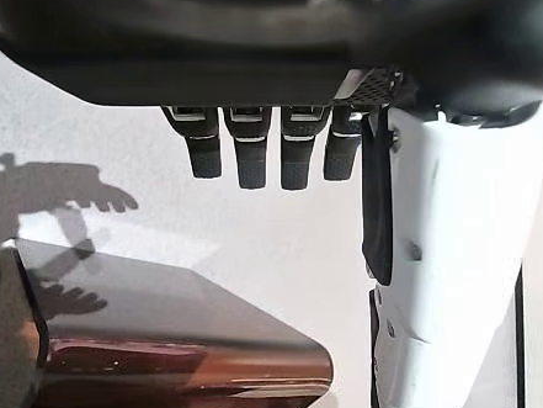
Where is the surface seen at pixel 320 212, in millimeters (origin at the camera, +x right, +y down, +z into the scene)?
(89, 16, 713)

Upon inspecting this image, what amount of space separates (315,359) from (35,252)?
0.311 metres

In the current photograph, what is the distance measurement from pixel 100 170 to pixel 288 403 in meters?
0.358

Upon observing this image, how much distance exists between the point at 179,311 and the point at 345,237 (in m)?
0.460

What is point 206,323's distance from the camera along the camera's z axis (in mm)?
325

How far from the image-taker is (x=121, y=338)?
0.248m

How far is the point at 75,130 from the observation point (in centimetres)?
49.3

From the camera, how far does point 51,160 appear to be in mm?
477

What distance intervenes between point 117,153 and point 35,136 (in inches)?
3.60

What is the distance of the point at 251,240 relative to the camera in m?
0.625

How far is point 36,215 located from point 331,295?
479 millimetres

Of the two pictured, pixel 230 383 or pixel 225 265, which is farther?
pixel 225 265

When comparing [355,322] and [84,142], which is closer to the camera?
[84,142]

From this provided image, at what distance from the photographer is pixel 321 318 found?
0.698 metres

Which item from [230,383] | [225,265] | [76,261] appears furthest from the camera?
[225,265]

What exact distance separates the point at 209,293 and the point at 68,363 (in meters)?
0.228

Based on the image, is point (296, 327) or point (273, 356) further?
point (296, 327)

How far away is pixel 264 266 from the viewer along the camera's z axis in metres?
0.635

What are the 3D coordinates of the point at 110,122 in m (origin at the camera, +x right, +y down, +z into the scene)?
(-0.206, -0.104, 0.514)

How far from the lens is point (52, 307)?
265 mm

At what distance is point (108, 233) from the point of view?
0.509 meters

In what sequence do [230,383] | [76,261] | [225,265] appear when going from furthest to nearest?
1. [225,265]
2. [76,261]
3. [230,383]

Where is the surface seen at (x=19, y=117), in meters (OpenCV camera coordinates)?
(-0.290, -0.099, 0.464)
